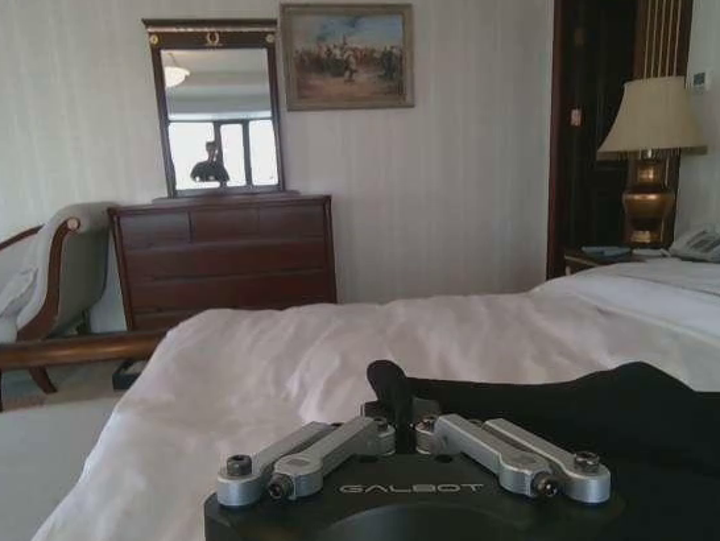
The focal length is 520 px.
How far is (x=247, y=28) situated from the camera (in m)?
3.052

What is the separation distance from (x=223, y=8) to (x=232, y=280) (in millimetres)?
1600

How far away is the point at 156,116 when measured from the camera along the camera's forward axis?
311.2 centimetres

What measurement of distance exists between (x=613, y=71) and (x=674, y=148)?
4.579 feet

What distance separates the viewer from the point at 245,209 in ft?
9.221

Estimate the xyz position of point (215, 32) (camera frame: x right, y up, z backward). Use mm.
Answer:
(-827, 1363, -3032)

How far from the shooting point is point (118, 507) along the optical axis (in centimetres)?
54.6

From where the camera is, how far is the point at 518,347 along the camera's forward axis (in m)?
1.034

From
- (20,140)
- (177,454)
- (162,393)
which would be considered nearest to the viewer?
(177,454)

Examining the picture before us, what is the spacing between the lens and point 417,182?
136.19 inches

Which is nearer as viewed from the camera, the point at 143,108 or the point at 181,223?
the point at 181,223

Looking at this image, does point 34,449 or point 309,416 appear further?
point 34,449

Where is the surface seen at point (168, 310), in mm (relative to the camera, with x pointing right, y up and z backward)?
(-1040, -220, -2825)

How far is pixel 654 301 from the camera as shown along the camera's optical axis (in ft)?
3.970

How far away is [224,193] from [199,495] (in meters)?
2.783

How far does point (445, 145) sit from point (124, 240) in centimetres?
203.9

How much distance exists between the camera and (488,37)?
3384 mm

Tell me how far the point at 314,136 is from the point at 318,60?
45.1 centimetres

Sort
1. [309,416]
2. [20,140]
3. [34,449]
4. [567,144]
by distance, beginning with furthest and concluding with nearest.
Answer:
[567,144], [20,140], [34,449], [309,416]

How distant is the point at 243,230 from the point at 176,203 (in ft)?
1.221

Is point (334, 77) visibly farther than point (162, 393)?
Yes

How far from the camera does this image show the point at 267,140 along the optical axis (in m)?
3.219

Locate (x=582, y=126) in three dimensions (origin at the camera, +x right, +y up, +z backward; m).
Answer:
(1.451, 0.942, -3.397)
